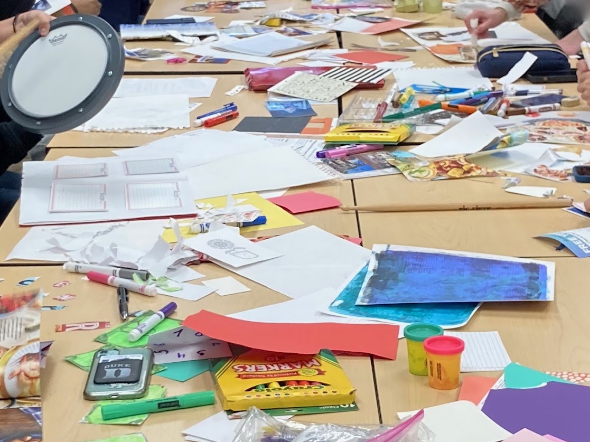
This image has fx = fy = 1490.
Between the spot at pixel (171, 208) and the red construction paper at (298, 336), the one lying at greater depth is the spot at pixel (171, 208).
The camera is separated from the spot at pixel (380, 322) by 187.4 cm.
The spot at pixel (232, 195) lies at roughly 233.1 cm from the camera.
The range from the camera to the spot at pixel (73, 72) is 239.3 cm.
